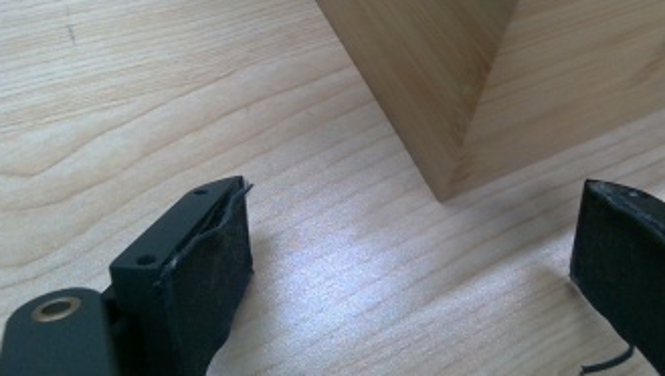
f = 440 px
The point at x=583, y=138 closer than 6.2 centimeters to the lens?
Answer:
no
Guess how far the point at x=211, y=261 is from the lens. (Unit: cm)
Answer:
approximately 7.3 centimeters
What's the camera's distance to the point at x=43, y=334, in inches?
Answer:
approximately 2.2 inches
